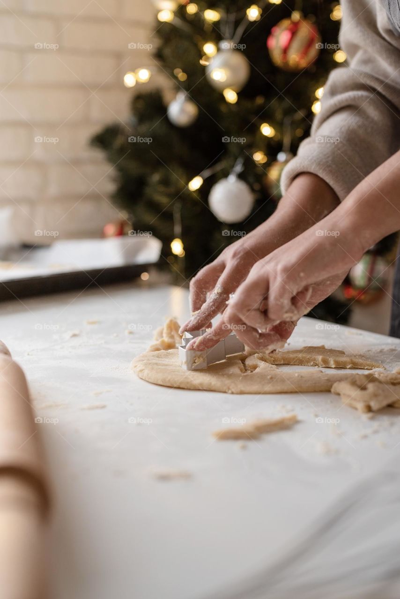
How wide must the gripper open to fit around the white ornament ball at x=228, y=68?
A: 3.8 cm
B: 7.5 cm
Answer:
B
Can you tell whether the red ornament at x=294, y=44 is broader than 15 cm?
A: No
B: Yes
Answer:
A
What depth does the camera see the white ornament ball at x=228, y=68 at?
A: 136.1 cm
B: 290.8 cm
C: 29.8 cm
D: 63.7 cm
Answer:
A
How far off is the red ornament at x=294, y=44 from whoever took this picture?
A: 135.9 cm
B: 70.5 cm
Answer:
A
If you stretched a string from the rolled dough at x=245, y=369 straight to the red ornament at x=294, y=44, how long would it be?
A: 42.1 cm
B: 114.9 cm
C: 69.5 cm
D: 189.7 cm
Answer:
C
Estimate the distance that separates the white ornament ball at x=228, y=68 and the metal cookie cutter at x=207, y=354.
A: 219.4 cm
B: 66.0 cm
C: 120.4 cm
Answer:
B
